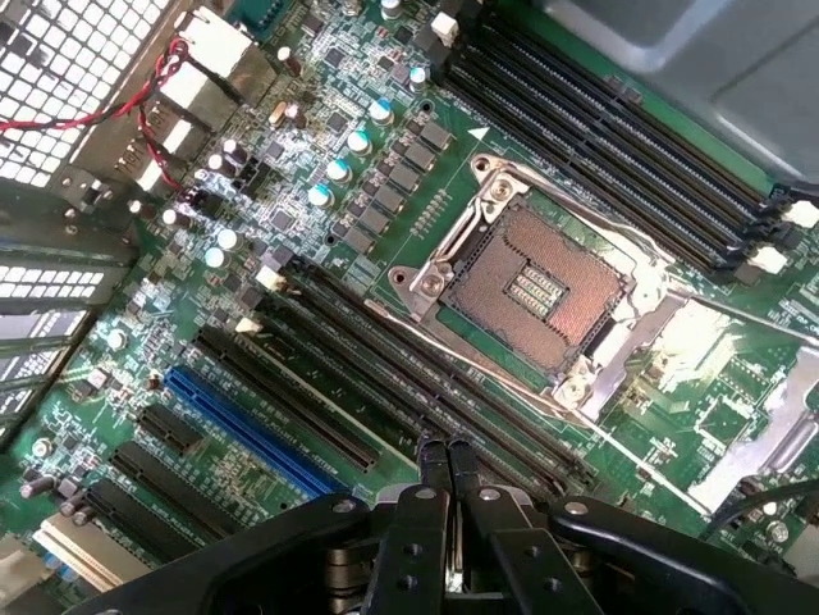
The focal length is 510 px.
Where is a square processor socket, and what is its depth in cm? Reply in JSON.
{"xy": [530, 285], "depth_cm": 20.3}
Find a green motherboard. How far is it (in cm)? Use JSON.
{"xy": [692, 396], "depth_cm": 20.1}
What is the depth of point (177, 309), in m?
0.21
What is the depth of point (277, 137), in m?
0.21
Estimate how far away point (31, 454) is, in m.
0.22
